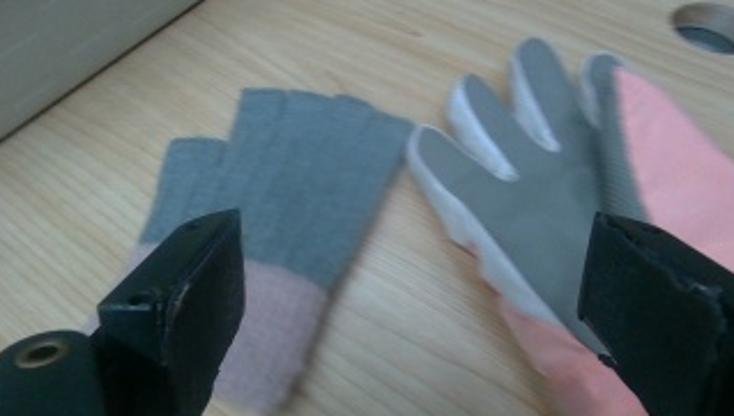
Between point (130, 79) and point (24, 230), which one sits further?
point (130, 79)

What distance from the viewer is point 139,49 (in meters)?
0.298

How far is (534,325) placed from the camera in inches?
6.62

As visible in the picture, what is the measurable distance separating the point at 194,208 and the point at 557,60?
0.179 metres

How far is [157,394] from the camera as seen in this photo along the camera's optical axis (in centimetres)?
6.7

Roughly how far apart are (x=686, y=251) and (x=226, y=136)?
21.9 centimetres

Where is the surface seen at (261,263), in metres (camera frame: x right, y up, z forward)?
(-0.042, -0.022, 0.198)

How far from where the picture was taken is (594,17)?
30.7 cm

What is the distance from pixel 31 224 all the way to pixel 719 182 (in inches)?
11.11

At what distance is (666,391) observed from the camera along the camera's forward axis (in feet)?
0.247

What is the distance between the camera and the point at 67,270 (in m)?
0.213

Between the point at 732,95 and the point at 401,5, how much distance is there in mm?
191

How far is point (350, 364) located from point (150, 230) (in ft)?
0.346

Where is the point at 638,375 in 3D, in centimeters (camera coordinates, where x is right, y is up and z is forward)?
(4.5, -2.8, 8.2)

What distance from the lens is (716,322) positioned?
66 mm

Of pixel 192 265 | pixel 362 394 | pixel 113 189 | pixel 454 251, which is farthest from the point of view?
pixel 113 189

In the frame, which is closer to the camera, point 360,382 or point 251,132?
point 360,382

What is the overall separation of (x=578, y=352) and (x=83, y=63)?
0.915 ft

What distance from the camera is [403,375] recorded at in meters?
0.184

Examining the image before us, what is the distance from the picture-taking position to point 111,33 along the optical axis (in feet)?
0.909

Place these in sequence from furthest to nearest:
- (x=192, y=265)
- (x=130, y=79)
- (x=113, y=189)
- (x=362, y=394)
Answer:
1. (x=130, y=79)
2. (x=113, y=189)
3. (x=362, y=394)
4. (x=192, y=265)

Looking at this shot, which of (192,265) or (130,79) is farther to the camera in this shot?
(130,79)

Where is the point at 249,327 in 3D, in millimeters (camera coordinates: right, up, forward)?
(-44, -45, 184)
